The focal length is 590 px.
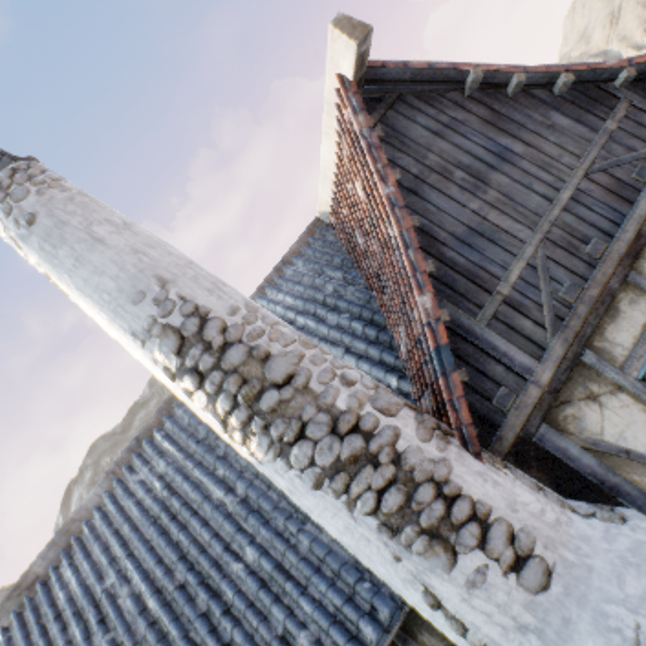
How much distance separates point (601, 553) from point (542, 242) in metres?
2.40

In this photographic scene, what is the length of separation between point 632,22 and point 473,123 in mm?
50509

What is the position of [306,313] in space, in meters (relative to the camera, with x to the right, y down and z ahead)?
(-0.23, -0.16, 7.15)

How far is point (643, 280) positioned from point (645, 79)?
203 cm

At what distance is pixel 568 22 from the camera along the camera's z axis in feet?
240

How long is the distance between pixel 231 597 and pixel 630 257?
458cm

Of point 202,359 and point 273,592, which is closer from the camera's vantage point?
point 202,359

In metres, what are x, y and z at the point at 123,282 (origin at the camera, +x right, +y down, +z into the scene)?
(-1.56, -0.33, 4.46)

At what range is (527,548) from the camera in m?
3.95

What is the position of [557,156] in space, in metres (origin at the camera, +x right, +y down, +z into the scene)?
(2.12, -1.55, 5.33)

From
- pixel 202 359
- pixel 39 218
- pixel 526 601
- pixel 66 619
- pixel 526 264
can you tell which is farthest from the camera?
pixel 66 619

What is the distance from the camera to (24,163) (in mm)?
4913

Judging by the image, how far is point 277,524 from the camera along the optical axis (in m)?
5.67

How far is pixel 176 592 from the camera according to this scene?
5707 millimetres

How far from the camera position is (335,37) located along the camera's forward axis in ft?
15.8

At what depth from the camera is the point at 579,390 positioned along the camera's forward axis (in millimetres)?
4917

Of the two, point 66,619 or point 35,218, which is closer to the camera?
point 35,218

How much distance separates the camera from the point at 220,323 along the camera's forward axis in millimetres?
4373

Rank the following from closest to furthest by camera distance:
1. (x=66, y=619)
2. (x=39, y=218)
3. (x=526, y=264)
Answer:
1. (x=39, y=218)
2. (x=526, y=264)
3. (x=66, y=619)

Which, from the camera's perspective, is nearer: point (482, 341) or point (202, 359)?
point (202, 359)

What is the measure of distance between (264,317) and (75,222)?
5.74 feet

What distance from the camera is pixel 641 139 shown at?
5.42 metres

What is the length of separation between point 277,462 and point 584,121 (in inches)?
164
